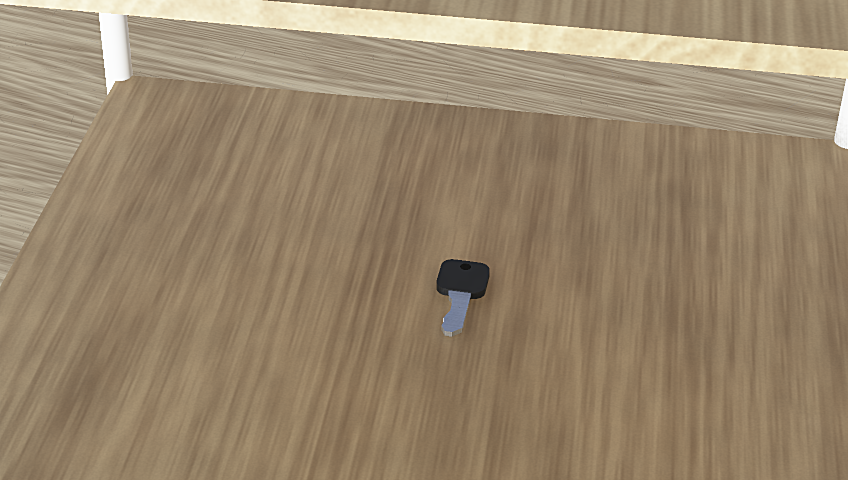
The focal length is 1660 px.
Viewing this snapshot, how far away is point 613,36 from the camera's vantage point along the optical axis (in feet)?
1.099

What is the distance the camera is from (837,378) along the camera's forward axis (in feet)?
1.875

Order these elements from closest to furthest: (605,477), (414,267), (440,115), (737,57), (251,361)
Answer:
(737,57) → (605,477) → (251,361) → (414,267) → (440,115)

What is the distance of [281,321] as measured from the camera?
590 millimetres

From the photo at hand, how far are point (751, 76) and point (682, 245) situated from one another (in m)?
2.282

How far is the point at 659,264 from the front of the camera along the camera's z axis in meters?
0.621

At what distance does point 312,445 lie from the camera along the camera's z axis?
1.769 feet

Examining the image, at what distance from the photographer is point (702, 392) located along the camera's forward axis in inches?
22.21

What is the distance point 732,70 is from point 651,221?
7.485ft

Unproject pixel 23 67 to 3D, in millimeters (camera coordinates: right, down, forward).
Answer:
(-680, -293, 2820)

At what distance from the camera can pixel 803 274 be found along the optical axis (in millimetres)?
618

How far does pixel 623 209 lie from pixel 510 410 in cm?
12.7

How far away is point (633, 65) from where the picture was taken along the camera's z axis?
9.415ft

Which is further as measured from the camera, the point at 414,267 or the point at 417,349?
the point at 414,267

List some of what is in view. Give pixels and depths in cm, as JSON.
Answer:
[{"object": "key", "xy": [460, 290], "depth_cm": 60.1}]

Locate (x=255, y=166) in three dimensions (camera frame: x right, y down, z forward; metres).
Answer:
(-0.068, -0.030, 0.668)

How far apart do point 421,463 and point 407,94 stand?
7.433ft

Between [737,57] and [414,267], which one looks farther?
[414,267]
